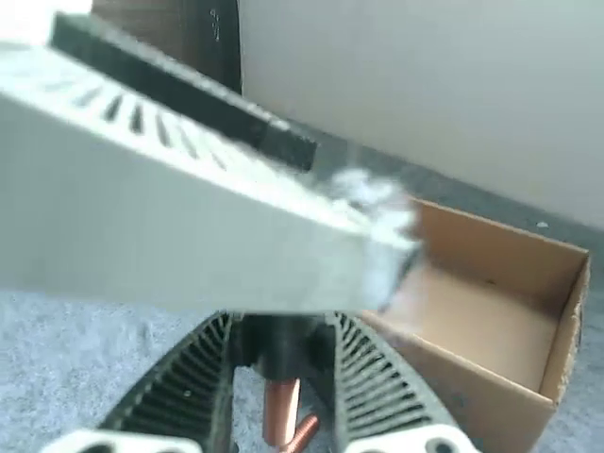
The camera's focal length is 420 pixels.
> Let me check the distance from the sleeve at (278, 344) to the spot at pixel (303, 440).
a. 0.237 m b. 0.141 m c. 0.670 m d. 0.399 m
b. 0.141 m
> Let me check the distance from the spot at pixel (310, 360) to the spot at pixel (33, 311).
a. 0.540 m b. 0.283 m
b. 0.283 m
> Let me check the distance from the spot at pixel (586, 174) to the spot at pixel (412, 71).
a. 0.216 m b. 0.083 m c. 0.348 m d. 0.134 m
a. 0.216 m
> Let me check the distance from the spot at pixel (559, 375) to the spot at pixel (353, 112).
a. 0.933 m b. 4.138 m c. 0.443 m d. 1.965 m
c. 0.443 m
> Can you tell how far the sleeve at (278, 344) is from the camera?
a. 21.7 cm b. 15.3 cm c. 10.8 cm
c. 10.8 cm
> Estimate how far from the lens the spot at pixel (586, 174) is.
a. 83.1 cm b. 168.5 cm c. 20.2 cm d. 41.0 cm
d. 41.0 cm
